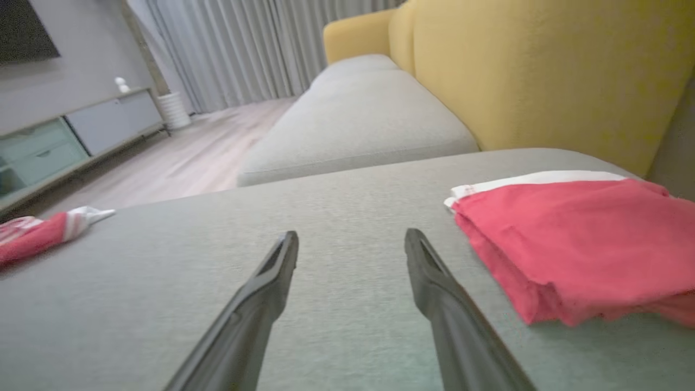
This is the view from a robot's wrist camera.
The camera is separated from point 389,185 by 347 mm.
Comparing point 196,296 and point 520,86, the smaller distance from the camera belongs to point 196,296.
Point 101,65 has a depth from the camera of 2355 mm.
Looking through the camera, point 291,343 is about 184 mm away.
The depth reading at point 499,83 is 493 mm.
